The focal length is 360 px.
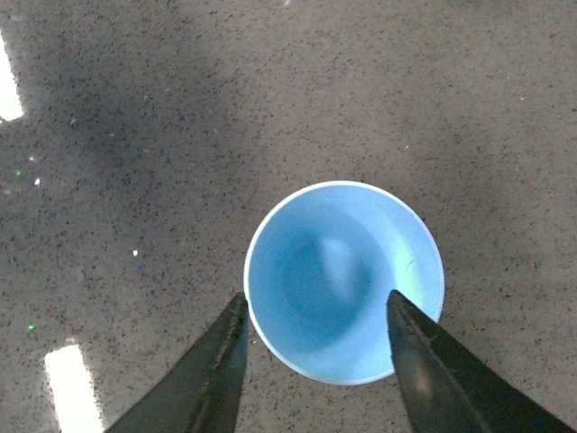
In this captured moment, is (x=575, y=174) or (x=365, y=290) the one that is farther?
(x=575, y=174)

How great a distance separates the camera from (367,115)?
26.5 centimetres

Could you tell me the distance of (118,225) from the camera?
226 mm

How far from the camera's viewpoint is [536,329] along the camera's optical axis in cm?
24.5

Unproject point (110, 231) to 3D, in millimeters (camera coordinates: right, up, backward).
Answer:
(-112, -7, -225)

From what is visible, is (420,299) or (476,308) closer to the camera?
(420,299)

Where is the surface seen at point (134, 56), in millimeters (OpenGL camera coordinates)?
(-109, 116, -251)

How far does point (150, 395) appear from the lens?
0.063m

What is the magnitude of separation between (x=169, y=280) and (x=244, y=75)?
0.153 metres

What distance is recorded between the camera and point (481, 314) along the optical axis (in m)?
0.243

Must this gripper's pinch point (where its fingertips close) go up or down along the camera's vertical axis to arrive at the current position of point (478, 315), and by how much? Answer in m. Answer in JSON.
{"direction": "down", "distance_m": 0.042}

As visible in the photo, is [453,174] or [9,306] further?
[453,174]

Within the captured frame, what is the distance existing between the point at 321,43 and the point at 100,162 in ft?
0.595

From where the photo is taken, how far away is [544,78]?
0.959ft

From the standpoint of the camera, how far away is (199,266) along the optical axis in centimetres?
22.7

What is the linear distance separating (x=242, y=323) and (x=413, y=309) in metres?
0.042

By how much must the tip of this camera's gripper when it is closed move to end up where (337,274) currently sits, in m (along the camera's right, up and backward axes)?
(0.023, -0.012, -0.127)

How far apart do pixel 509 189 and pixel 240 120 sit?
20.5cm

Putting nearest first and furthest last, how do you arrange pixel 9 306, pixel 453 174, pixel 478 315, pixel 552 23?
pixel 9 306, pixel 478 315, pixel 453 174, pixel 552 23

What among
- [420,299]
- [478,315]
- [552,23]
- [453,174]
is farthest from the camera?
[552,23]

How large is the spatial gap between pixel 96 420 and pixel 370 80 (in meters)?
0.287

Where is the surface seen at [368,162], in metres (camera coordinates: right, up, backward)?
(0.057, 0.041, -0.257)

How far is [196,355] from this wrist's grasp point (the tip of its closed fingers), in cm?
3.9

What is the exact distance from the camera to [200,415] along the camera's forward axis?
5.9 centimetres

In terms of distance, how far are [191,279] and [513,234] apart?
0.749 ft

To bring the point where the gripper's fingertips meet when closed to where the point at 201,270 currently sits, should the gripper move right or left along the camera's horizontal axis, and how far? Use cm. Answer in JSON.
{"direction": "left", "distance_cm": 6.3}

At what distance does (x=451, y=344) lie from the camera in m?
0.076
